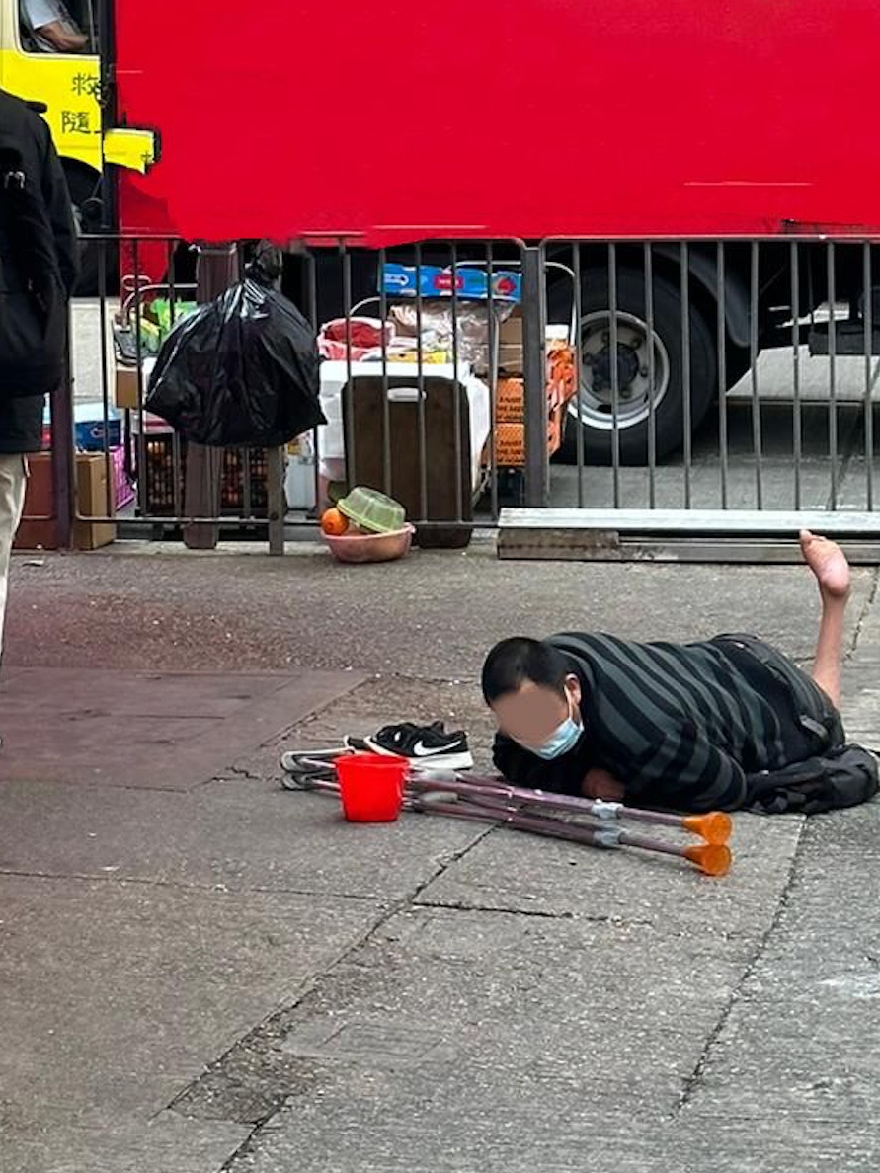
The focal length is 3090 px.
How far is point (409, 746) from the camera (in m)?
7.664
